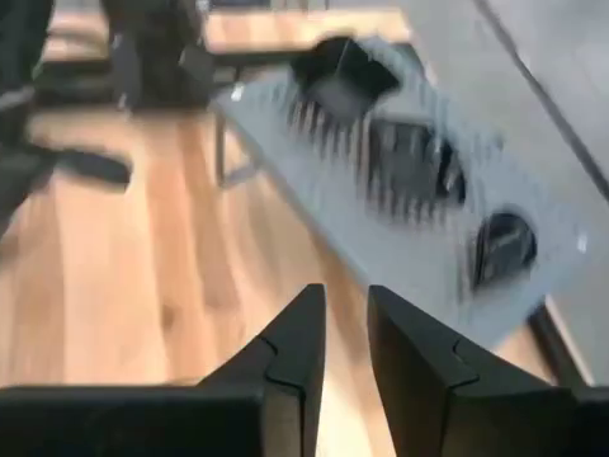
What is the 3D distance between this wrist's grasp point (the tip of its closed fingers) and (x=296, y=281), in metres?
0.348

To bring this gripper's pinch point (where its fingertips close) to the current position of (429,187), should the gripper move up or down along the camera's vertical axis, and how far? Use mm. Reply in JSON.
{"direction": "up", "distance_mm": 55}

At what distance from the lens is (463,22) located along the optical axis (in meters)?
2.126

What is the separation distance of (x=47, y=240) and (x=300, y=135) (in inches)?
11.27

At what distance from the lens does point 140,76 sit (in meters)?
0.499

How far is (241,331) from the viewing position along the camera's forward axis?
418 mm

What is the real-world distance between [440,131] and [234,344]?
0.283 m

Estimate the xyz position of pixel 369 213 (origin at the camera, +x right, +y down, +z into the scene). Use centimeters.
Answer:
(5.5, -1.2, 34.7)

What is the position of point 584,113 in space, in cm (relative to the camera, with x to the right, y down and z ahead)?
(134.8, -55.3, 196.0)

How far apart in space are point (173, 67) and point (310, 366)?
20.16 inches

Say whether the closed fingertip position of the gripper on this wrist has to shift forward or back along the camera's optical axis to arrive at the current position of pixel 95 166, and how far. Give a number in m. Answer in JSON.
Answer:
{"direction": "forward", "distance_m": 0.129}

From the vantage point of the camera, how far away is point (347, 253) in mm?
326

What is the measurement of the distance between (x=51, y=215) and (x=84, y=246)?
0.054 m

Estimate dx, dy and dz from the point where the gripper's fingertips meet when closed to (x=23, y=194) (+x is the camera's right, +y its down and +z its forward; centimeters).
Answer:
(-18.0, -3.9, 13.8)

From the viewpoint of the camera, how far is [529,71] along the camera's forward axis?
2.037 meters

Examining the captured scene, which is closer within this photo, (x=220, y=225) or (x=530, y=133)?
(x=220, y=225)

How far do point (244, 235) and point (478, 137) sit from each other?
0.269 m

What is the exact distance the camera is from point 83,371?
37.8cm

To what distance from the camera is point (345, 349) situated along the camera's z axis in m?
0.426

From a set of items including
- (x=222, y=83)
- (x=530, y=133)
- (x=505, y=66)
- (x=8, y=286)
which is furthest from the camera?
(x=505, y=66)

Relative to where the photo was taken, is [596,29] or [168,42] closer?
[168,42]

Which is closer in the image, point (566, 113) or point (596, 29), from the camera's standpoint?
point (566, 113)

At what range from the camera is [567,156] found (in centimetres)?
178.4

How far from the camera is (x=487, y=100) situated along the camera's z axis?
1867 millimetres

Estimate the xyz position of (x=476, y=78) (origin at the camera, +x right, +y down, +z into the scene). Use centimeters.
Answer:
(80.9, -70.7, 193.0)

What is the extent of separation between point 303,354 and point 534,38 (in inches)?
104.88

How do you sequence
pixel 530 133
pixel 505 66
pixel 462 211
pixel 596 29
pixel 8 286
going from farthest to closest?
pixel 596 29, pixel 505 66, pixel 530 133, pixel 8 286, pixel 462 211
